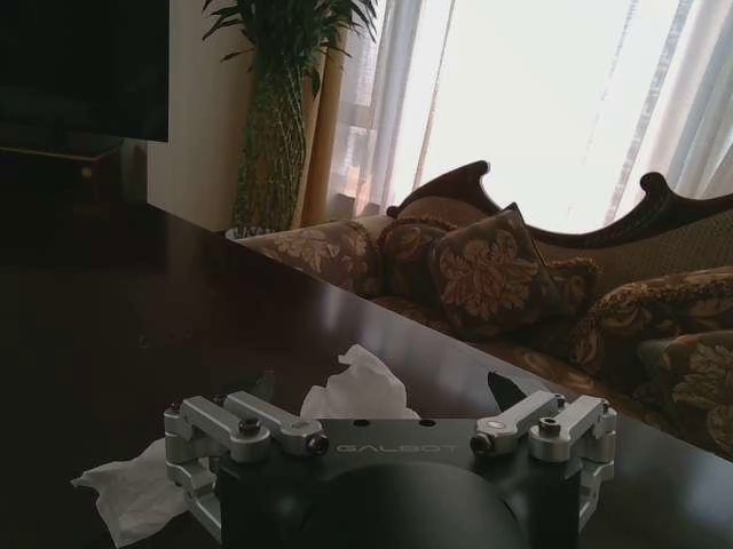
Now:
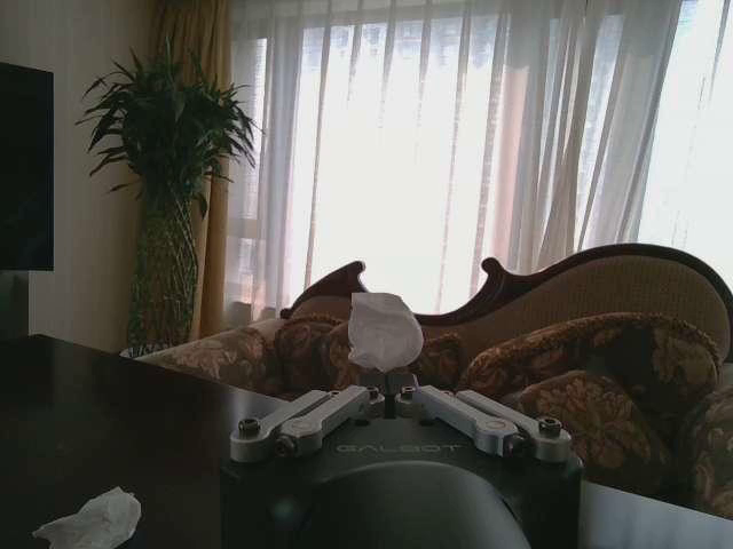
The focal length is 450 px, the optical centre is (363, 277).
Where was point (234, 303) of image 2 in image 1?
[337, 195]
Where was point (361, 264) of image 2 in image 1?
[485, 165]
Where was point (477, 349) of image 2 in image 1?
[616, 281]
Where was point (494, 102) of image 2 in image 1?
out of view
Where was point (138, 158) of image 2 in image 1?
[252, 22]
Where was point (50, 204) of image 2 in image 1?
[166, 71]
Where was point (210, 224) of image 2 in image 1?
[321, 104]
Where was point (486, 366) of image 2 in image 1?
[626, 303]
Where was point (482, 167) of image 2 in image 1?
[661, 54]
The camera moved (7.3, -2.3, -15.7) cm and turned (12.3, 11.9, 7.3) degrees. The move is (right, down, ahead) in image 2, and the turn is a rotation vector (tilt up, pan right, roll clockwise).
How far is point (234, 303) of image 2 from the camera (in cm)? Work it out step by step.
Match in image 1: (337, 195)
Lens distortion: small
Corrected for the turn = (337, 195) rotated by (-12.3, -11.9, -7.3) degrees = (237, 302)
Disparity in x = 237 - 234 = 3 px, too small to triangulate
Depth by eye ~ 289.0 cm
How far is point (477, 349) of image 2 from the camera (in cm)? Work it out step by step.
Match in image 1: (616, 281)
Lens distortion: small
Corrected for the turn = (616, 281) rotated by (-12.3, -11.9, -7.3) degrees = (512, 350)
Disparity in x = 512 - 477 = 35 px
Pixels from centre = 512 - 363 = 149 px
Depth = (focal length * move right - pixels from centre * move ahead) / disparity = (450 * 7.3 - 149 * (-15.7)) / 35 = (3285 - (-2339.3)) / 35 = 5624.3 / 35 = 160.7 cm
